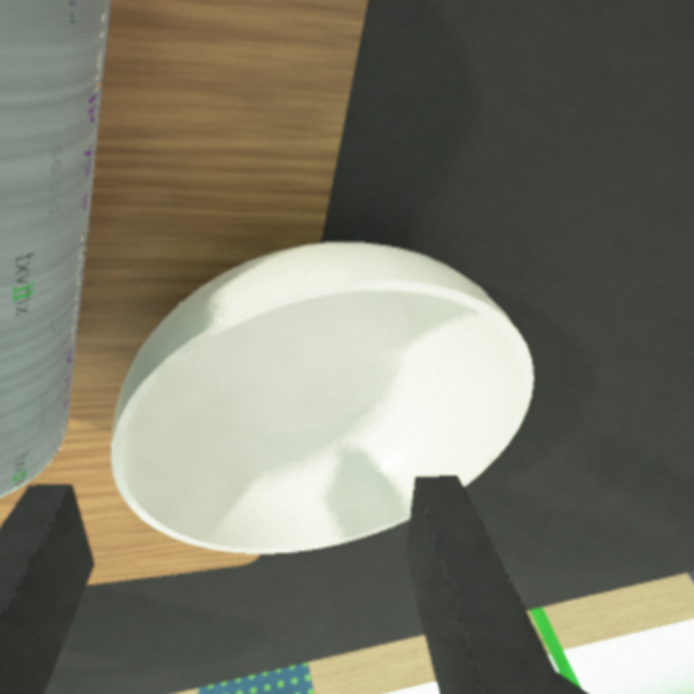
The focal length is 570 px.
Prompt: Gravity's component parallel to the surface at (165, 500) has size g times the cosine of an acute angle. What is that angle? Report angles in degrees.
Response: 8°

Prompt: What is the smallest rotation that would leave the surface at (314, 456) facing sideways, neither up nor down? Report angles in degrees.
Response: 47°

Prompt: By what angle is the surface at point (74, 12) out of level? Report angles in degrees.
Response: 57°

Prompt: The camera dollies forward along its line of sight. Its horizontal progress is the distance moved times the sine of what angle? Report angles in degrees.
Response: 47°

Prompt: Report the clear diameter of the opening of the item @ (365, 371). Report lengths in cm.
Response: 10.9cm

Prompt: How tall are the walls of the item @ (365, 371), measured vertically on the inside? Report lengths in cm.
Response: 3.5cm

